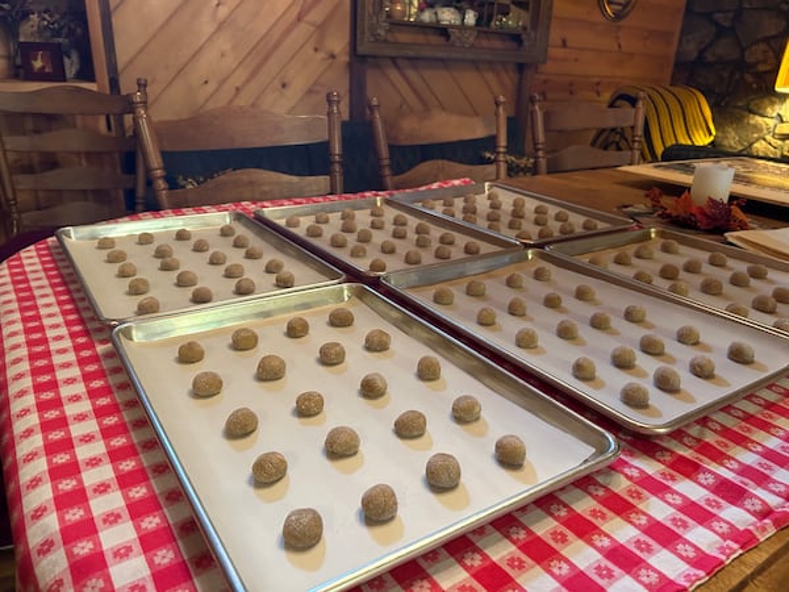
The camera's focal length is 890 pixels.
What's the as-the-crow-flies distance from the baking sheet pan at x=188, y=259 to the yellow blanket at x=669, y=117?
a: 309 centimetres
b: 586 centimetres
a
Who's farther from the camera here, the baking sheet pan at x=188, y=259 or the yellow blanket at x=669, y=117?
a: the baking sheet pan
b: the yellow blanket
b
